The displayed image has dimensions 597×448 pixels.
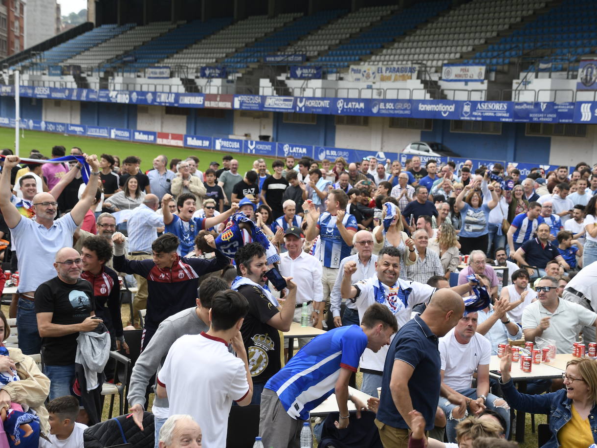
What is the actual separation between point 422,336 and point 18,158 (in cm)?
447

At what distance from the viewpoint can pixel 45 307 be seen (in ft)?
17.4

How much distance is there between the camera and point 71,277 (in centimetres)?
538

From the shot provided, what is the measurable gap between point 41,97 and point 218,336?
170 feet

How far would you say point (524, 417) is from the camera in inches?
265

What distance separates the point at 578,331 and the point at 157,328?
453 cm

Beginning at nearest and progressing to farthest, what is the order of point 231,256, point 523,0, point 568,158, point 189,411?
point 189,411 → point 231,256 → point 568,158 → point 523,0

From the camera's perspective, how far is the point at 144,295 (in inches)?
315

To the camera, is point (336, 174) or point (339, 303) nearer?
point (339, 303)

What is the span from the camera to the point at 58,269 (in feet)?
17.6

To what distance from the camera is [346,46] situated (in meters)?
41.1

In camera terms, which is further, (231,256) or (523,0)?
(523,0)

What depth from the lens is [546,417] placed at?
7188 mm

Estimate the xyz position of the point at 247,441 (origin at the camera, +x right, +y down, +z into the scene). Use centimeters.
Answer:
(-39, 169, 514)

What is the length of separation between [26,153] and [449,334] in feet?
96.4

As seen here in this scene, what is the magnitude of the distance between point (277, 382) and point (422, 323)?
1173 millimetres

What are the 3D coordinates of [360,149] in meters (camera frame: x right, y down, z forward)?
(3.43, -4.13, 36.86)

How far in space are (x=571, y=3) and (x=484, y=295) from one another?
107ft

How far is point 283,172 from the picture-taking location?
14.9 metres

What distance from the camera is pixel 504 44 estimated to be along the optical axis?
3315 centimetres

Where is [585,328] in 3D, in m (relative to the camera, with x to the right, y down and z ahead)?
(3.33, 1.21, 7.62)

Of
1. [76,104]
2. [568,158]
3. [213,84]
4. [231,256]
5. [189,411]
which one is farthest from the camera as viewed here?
[76,104]
